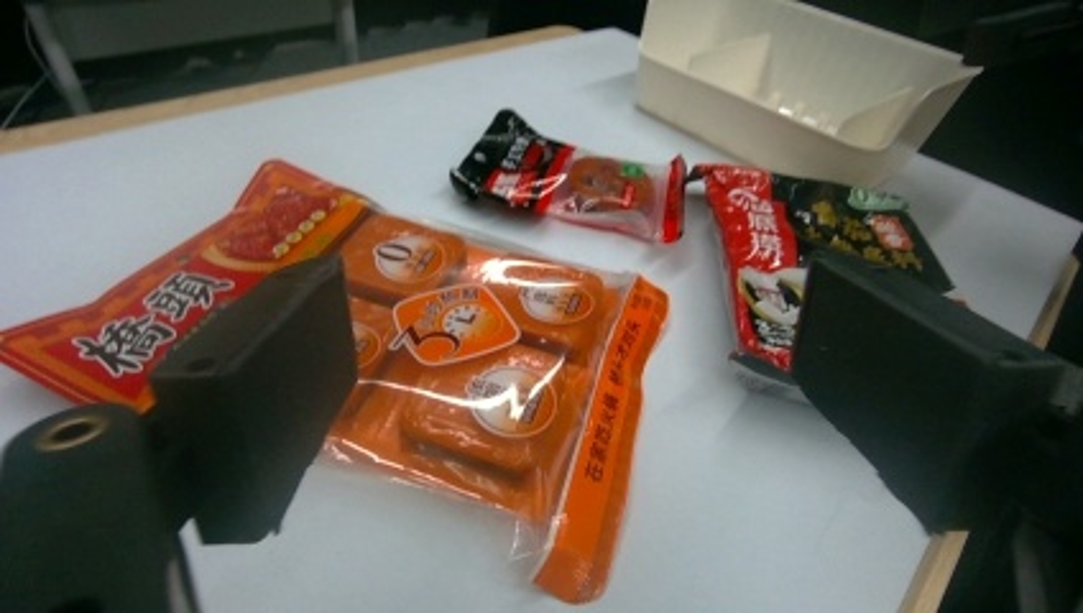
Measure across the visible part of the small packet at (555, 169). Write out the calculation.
Real size: about 15.0 cm
Opposite edges: (474, 150), (683, 200)
Apparent size = sqrt((683 - 474)^2 + (200 - 150)^2) = 215 px
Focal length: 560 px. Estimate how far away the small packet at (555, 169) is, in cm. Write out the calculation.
Depth = focal length * real size / apparent size = 560 * 15.0 / 215 = 39.1 cm
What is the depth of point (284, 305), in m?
0.077
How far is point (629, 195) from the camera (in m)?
0.359
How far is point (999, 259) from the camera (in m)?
0.399
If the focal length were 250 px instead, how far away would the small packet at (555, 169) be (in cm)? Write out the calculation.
Depth = focal length * real size / apparent size = 250 * 15.0 / 215 = 17.4 cm
